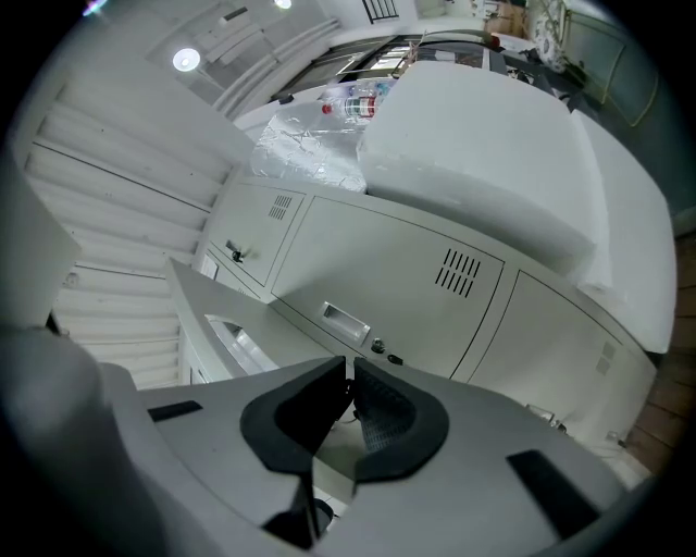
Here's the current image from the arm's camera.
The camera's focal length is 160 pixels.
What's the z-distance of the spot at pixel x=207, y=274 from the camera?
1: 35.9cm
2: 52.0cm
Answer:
2
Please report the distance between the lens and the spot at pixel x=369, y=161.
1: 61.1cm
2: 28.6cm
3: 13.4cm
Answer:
2
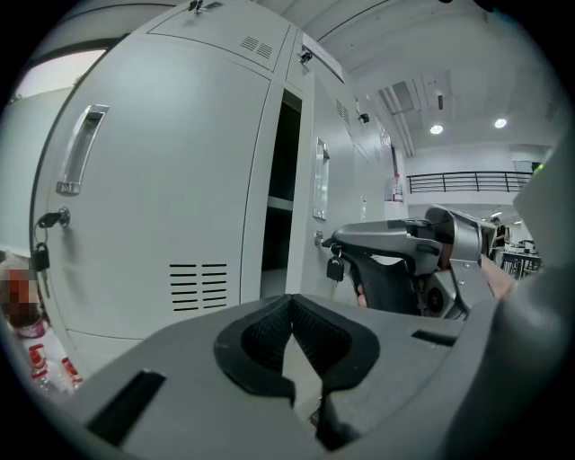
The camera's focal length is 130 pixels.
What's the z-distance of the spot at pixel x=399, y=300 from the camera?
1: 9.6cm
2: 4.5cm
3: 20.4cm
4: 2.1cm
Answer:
1
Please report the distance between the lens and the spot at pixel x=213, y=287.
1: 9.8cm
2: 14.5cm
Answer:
2
